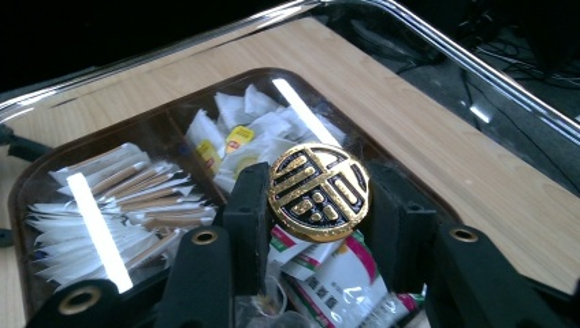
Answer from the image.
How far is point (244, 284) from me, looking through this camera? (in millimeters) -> 75mm.
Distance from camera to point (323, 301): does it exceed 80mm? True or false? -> True.
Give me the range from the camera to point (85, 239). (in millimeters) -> 201mm.
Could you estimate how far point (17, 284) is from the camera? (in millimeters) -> 235mm.
